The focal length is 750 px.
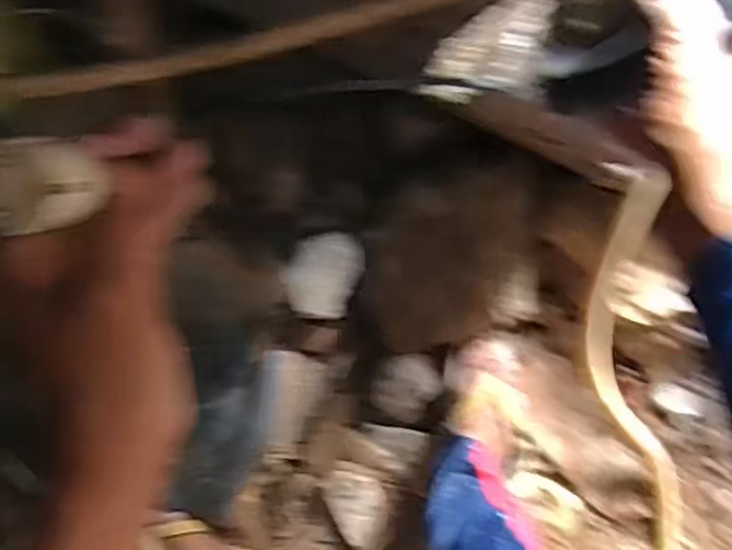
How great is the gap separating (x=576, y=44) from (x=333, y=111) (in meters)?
0.382

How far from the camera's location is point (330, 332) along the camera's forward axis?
3.282ft

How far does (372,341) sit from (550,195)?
11.27 inches

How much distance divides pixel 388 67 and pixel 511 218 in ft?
0.789

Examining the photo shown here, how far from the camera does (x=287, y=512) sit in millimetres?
1027

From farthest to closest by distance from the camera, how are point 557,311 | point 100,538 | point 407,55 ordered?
point 557,311 → point 407,55 → point 100,538

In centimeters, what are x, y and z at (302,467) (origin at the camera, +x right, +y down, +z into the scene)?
(-8.6, 25.9, 101.2)

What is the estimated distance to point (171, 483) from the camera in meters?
0.979

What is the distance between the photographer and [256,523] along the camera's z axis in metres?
0.972

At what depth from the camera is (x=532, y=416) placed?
1.011m

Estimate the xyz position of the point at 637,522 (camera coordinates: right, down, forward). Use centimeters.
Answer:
(37.7, 34.4, 107.2)

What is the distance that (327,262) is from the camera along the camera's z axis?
0.944 meters

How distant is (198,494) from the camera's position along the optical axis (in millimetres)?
965

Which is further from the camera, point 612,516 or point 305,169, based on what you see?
point 612,516

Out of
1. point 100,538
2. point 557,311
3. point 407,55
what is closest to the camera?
point 100,538

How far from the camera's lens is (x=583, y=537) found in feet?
3.529

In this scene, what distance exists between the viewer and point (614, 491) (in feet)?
3.510

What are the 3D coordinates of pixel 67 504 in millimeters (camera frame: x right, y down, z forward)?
(-114, 88, 283)

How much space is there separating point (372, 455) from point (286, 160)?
411mm

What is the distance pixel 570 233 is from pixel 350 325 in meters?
0.302

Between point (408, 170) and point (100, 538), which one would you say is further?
point (408, 170)

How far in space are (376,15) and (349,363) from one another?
0.767m
